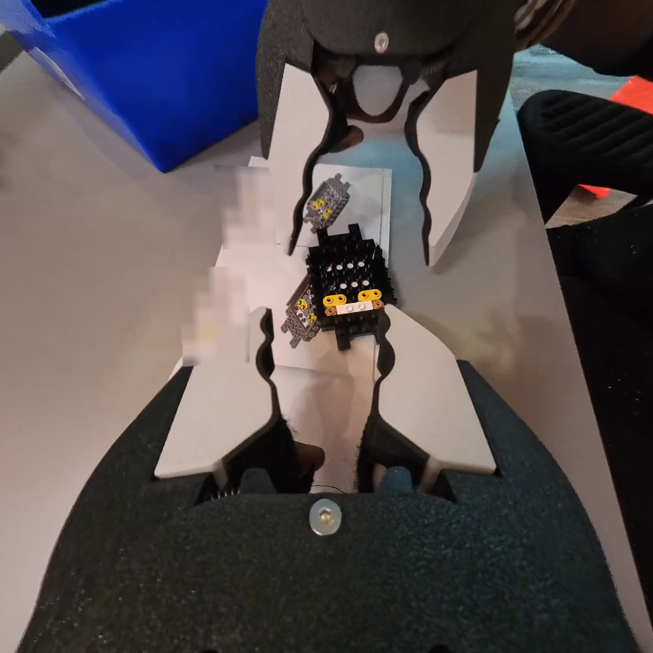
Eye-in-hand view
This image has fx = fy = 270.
whether the point at [382, 260] is farther from the viewer than the point at [539, 137]
Return a boolean.
Answer:
False
Tell me if the point at [61, 258] is farther away than the point at [186, 409]. Return a boolean.
Answer:
True
Tell me how far into the scene the point at [289, 106] sits, measured from the camera. Report lengths in centimeters. Leave out the unit.
Answer:
13.2
What's the camera depth reading for the point at [177, 33]? Report lengths in centimeters. Leave out the unit.
Answer:
18.3
What's the camera depth reading for the point at [558, 307]? Report lengths in centimeters. Leave out the unit.
Answer:
19.1
The point at [558, 307] and the point at [61, 258]: distance? Report lengths in centimeters. Leave out the unit.
Answer:
36.6
